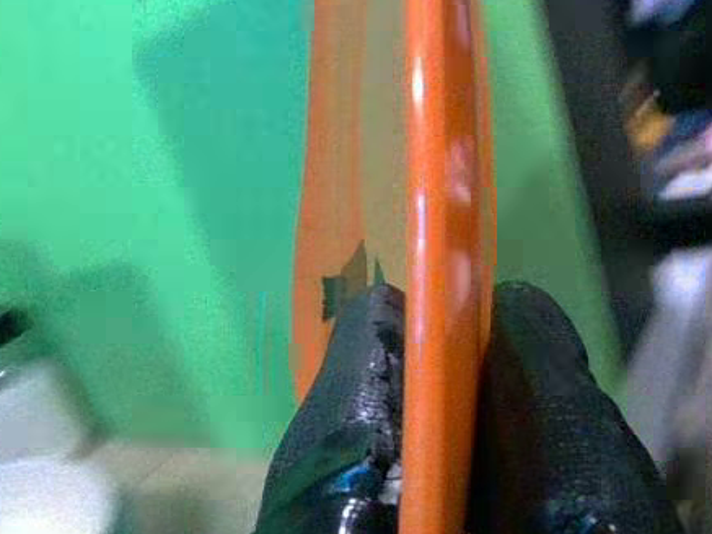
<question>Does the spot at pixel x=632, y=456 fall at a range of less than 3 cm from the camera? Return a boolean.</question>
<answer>false</answer>
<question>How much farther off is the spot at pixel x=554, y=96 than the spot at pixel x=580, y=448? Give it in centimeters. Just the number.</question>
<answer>21.3</answer>
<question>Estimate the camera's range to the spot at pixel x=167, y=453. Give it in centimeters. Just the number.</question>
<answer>59.8</answer>
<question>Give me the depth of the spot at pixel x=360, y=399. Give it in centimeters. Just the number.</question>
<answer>6.7</answer>
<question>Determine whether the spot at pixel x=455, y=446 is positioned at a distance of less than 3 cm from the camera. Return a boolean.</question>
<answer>false</answer>
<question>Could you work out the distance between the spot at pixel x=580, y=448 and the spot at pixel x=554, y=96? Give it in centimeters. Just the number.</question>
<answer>23.9</answer>
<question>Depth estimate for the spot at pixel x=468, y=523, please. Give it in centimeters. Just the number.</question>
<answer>6.6</answer>
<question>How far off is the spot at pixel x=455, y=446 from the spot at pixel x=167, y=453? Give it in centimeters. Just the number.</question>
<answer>58.2</answer>
